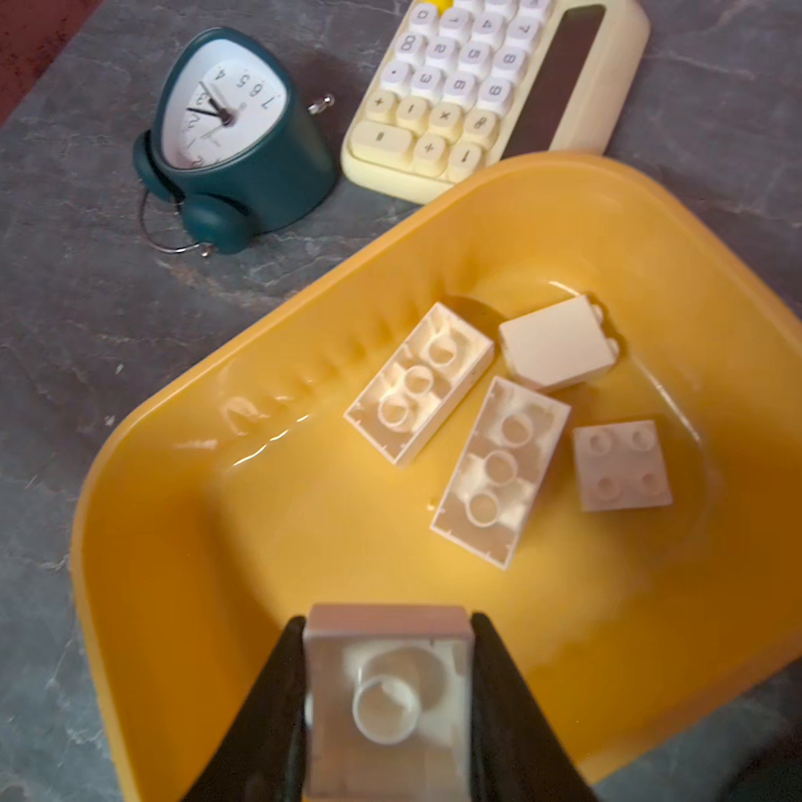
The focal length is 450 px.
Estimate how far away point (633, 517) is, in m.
0.18
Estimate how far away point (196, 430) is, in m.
0.20
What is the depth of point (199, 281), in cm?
26.6
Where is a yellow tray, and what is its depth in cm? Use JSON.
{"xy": [246, 513], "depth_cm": 22.0}
